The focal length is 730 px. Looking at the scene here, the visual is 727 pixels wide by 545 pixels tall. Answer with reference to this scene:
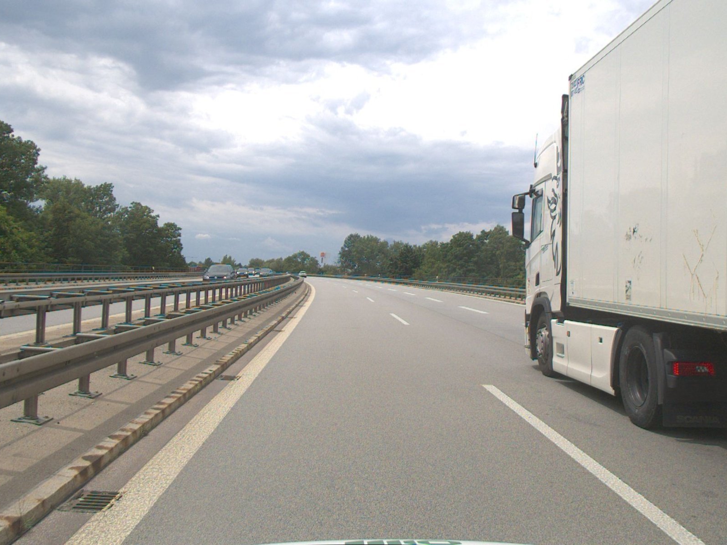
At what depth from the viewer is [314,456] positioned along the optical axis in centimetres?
615

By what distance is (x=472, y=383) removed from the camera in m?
10.2

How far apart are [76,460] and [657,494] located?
4209 millimetres

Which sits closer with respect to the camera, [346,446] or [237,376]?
[346,446]

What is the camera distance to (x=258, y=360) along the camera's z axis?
41.7ft

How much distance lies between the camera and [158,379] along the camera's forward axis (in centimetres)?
922

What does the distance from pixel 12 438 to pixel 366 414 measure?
140 inches

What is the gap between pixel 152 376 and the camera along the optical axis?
9.40 m

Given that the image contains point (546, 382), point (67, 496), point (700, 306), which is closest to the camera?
point (67, 496)

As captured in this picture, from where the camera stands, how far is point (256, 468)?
5.72 m

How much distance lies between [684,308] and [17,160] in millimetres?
83200

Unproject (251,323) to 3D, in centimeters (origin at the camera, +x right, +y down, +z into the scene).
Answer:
(-295, 128, 1934)

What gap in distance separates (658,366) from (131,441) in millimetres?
4946

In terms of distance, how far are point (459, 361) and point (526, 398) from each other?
368 cm

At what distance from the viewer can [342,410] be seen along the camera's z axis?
26.6 ft

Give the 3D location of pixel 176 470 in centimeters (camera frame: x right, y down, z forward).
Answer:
(-144, 145, 566)

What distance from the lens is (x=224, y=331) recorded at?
15.6m

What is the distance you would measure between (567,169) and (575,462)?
5.37m

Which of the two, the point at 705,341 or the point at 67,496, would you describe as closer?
the point at 67,496

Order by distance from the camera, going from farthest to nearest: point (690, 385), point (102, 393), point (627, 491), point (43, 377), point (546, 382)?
point (546, 382)
point (102, 393)
point (690, 385)
point (43, 377)
point (627, 491)

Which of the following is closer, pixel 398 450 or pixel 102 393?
pixel 398 450

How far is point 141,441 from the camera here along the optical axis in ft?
21.3

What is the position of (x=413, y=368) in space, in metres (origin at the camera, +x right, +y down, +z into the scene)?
(0.81, 1.47, 11.84)
